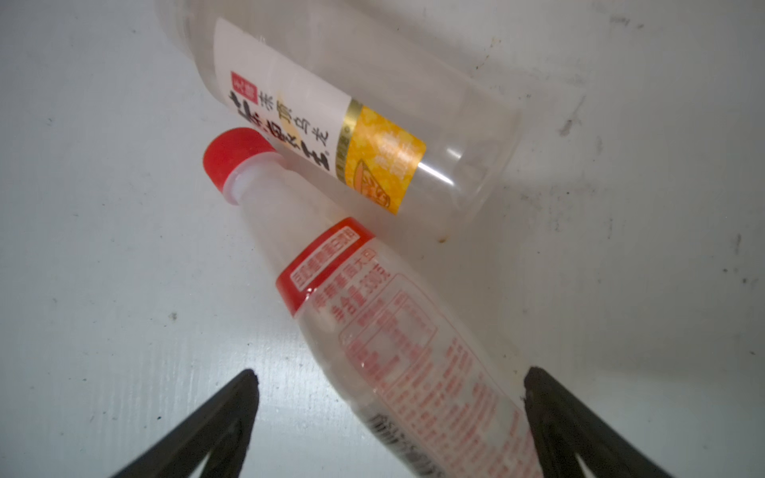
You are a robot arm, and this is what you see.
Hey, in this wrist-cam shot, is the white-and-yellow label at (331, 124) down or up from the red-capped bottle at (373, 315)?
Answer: up
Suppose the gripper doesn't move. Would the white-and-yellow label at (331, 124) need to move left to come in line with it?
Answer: no
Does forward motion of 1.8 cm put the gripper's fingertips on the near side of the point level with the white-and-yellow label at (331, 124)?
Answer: yes
